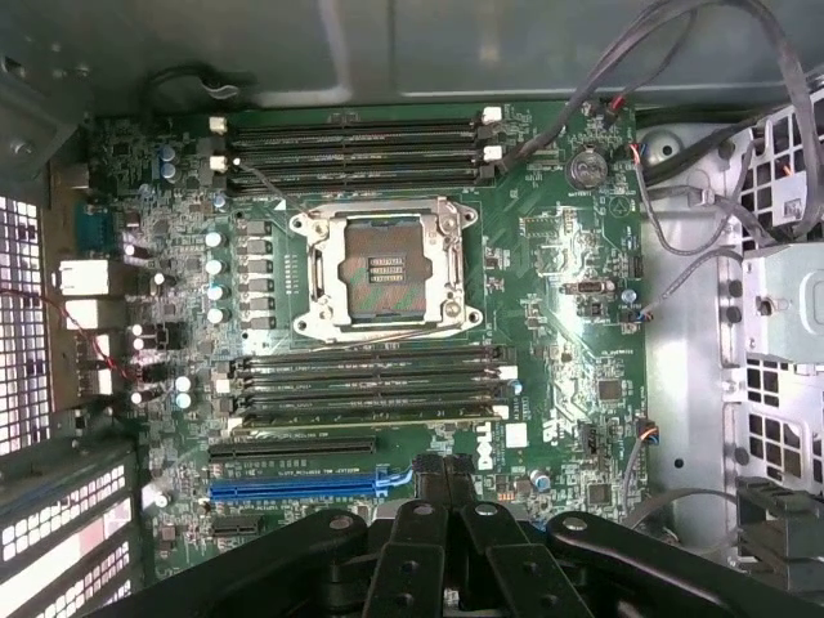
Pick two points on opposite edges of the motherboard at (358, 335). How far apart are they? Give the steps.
Actual size ≈ 28.2 cm
Opposite edges: (124, 348), (639, 320)
Apparent size = sqrt((639 - 124)^2 + (348 - 320)^2) = 516 px
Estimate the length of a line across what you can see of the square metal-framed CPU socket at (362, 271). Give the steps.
Actual size ≈ 8.4 cm
Opposite edges: (308, 274), (462, 266)
Apparent size = sqrt((462 - 308)^2 + (274 - 266)^2) = 154 px
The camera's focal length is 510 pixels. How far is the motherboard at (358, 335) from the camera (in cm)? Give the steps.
Depth = focal length * actual size / apparent size = 510 * 28.2 / 516 = 27.9 cm
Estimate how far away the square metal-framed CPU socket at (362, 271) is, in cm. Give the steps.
Depth = focal length * actual size / apparent size = 510 * 8.4 / 154 = 27.8 cm
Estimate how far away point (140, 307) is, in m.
0.28
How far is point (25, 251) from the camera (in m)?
0.23
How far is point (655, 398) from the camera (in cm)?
29.7
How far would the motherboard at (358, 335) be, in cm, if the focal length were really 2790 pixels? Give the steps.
Depth = focal length * actual size / apparent size = 2790 * 28.2 / 516 = 152.5 cm
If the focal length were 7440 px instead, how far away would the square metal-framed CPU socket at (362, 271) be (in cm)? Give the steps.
Depth = focal length * actual size / apparent size = 7440 * 8.4 / 154 = 405.8 cm
